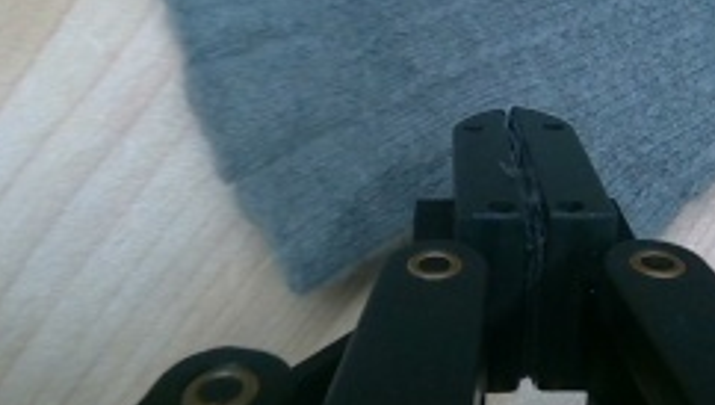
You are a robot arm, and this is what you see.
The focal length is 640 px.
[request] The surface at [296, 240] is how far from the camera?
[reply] 12.5 cm
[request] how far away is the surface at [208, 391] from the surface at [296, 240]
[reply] 6.1 cm
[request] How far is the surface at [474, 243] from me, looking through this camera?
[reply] 8.1 cm
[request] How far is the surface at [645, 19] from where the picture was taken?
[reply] 12.3 cm
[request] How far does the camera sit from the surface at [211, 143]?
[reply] 13.4 cm
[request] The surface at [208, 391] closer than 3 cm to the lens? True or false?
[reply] false
